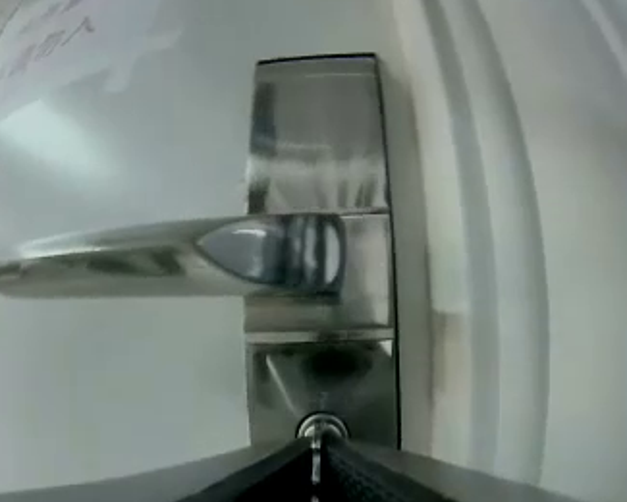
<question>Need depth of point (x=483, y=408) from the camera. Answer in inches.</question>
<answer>Looks like 3.3 in.</answer>
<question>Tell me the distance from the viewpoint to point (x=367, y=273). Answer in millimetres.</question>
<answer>Approximately 116 mm.</answer>
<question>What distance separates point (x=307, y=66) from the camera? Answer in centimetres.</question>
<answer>It's roughly 15.3 cm from the lens.</answer>
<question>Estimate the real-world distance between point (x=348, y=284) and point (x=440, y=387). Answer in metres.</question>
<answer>The distance is about 0.059 m.</answer>
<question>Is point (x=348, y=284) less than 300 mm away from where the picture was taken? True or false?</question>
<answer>true</answer>
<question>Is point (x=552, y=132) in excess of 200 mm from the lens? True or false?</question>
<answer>false</answer>
